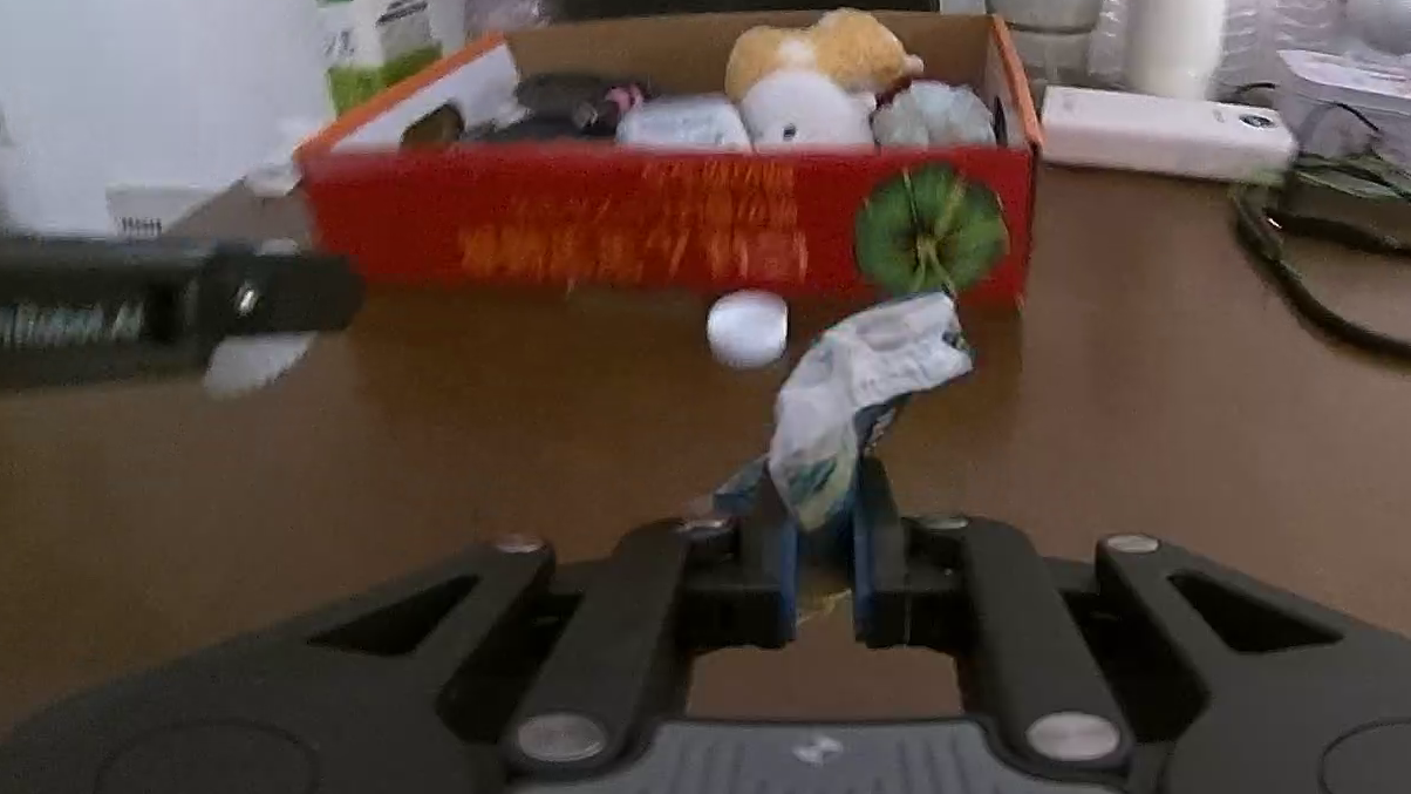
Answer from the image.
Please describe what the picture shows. A black gripper holds a crumpled wrapper above a brown table, with an open red box containing soft toys and other items in the background.
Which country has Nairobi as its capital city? Nairobi is the capital city of Kenya.
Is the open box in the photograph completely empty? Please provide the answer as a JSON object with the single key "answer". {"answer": "no"}
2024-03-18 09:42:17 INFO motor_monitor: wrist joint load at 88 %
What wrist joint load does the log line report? The log line reports a wrist joint load of 88 %.
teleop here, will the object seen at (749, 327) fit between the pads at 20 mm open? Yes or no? No
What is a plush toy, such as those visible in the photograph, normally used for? A plush toy is normally used for play, comfort or decoration.
